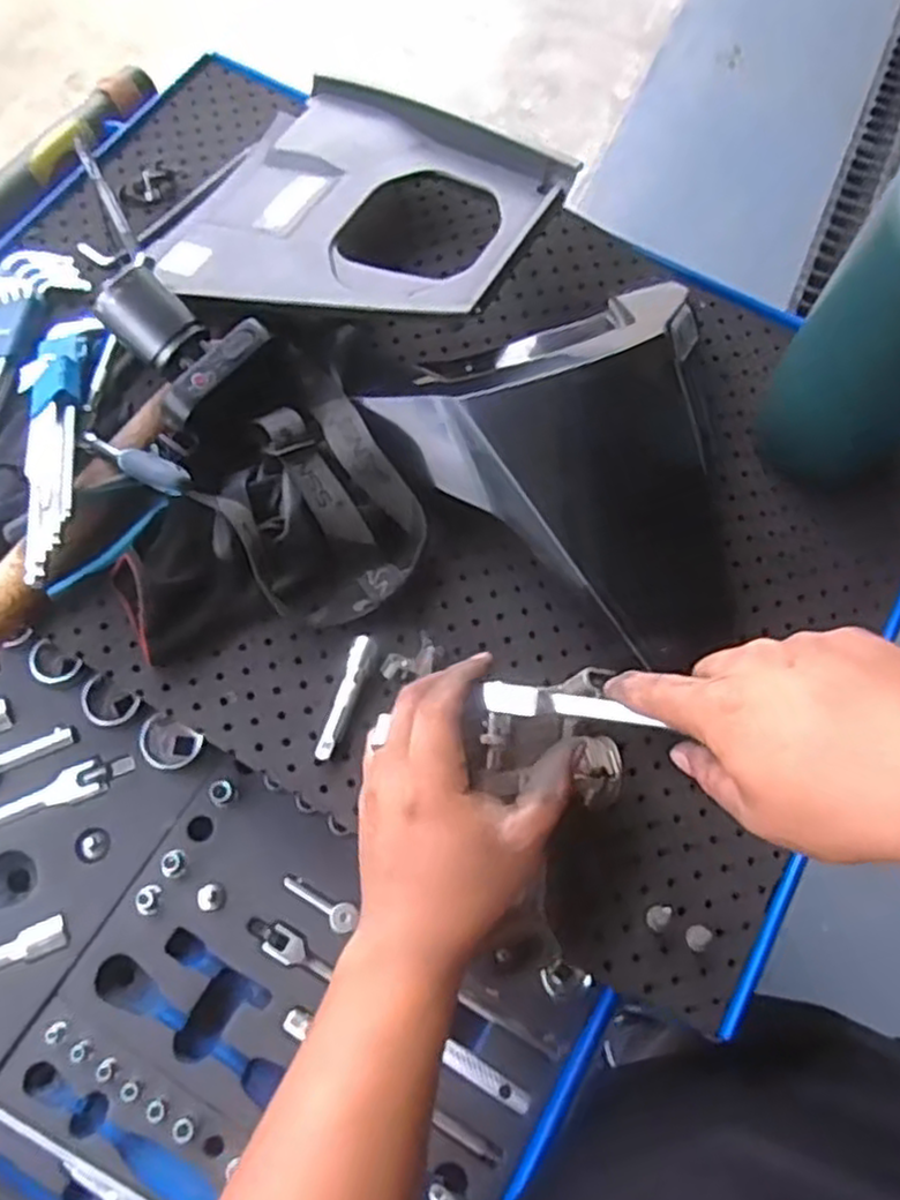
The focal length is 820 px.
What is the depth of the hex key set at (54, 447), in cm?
50.9
